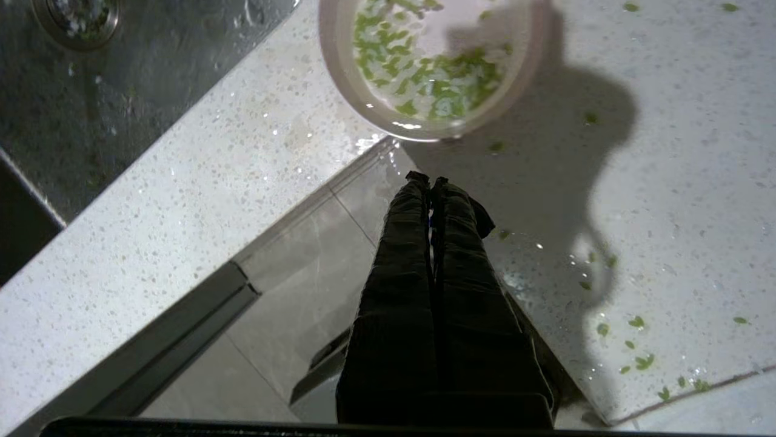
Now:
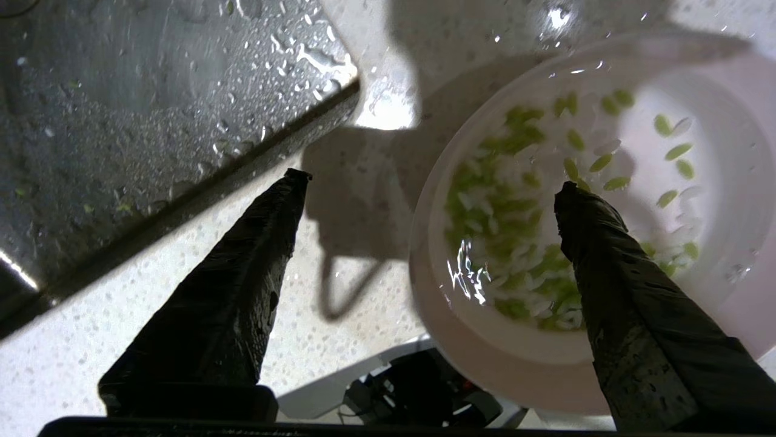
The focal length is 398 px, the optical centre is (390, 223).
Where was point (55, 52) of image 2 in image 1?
[121, 69]
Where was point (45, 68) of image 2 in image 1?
[114, 82]
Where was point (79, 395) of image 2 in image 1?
[135, 240]
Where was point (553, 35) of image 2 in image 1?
out of view
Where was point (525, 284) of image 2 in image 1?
[407, 97]
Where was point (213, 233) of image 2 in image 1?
[220, 103]
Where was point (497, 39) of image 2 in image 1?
out of view
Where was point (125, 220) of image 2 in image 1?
hidden
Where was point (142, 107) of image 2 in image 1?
[180, 101]
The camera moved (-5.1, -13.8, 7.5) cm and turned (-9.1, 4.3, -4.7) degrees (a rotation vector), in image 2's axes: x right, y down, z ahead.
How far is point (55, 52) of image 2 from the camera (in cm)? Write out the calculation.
Same point in image 1: (121, 69)
Lens distortion: small
Corrected for the turn = (121, 69) rotated by (9.1, -4.3, 4.7) degrees = (67, -48)
Shift in y = -48 - 52 = -100 px
Pixels from centre = -48 - 223 = -271 px
Depth = (focal length · move down - pixels from centre · move ahead) / shift = (398 · (-13.8) - (-271) · 7.5) / (-100) = (-5492.4 - (-2032.5)) / (-100) = -3459.9 / (-100) = 34.6 cm
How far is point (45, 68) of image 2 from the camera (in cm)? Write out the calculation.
Same point in image 1: (114, 82)
Lens distortion: small
Corrected for the turn = (114, 82) rotated by (9.1, -4.3, 4.7) degrees = (59, -33)
Shift in y = -33 - 68 = -101 px
Pixels from centre = -33 - 223 = -256 px
Depth = (focal length · move down - pixels from centre · move ahead) / shift = (398 · (-13.8) - (-256) · 7.5) / (-101) = (-5492.4 - (-1920)) / (-101) = -3572.4 / (-101) = 35.4 cm
